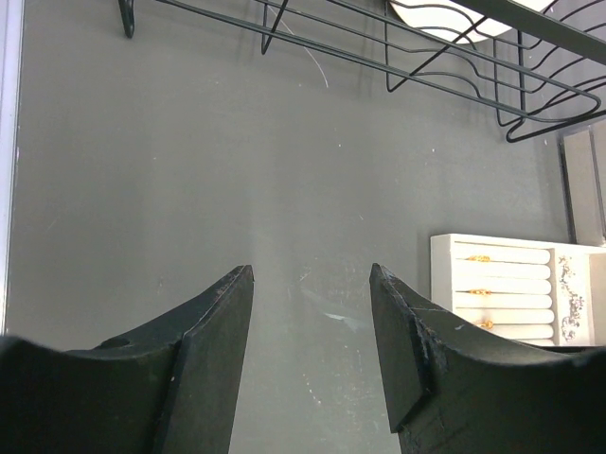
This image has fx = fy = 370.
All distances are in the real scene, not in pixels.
Input: Report the point-to-point distance between pixel (14, 318) and pixel (453, 32).
Output: My estimate is 0.454 m.
Input: Estimate how far from the lens pixel (14, 318) is.
Output: Around 0.236 m.
Input: Between pixel (262, 26) and pixel (453, 32), how much farther out is the latter?
Output: Close to 0.060 m.
Input: What's the distance from my viewpoint to pixel (315, 215)?
Output: I'd say 0.319 m.
